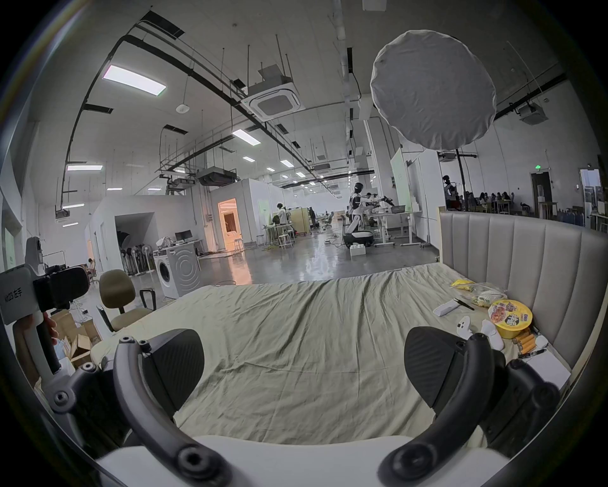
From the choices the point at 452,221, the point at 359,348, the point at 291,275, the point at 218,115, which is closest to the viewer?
the point at 359,348

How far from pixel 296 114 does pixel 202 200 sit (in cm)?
538.7

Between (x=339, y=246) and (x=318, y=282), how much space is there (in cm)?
374.7

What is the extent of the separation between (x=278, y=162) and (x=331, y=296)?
7.90 m

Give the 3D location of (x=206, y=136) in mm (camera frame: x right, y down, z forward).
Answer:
(-3916, -4330, 5729)

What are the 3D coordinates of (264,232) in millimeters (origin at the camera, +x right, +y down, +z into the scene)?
(-1664, -485, 7438)

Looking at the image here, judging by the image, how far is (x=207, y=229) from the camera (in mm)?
7218

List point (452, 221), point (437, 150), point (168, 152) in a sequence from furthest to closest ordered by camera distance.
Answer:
point (168, 152) > point (437, 150) > point (452, 221)

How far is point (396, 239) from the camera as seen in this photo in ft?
13.86

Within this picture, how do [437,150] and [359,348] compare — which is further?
[437,150]

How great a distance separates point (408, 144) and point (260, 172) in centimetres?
641.7

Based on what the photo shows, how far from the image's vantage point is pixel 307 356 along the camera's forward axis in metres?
0.51

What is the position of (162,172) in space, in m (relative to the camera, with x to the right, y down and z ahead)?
(-5.567, -2.789, 5.305)

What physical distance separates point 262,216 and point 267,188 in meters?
1.43

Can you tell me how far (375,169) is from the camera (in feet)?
18.09

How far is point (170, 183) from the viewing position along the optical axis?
596.3 centimetres

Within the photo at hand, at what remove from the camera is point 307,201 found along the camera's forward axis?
7.74m

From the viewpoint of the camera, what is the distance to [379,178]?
539.2 centimetres

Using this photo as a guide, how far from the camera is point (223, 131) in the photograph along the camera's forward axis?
559.8cm

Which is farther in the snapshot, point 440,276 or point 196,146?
point 196,146

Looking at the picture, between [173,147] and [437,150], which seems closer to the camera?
[437,150]

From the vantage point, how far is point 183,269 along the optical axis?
7.923 feet

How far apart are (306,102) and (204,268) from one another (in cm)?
660.2
